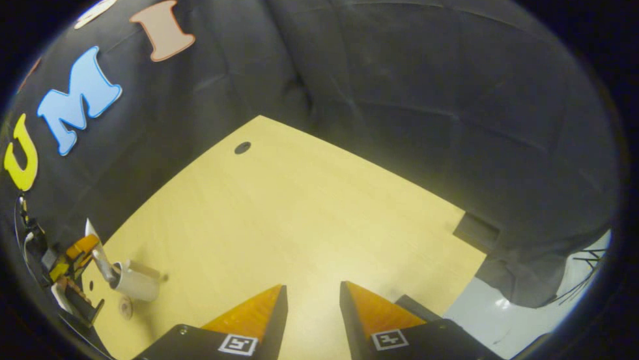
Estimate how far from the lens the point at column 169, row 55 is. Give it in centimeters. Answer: 42.5 cm.
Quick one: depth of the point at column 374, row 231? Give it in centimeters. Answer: 30.5 cm.
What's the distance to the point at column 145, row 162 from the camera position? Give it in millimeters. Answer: 542 mm.
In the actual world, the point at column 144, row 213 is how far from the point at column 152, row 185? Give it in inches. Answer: 5.8 in.
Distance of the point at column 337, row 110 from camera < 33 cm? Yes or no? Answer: No.
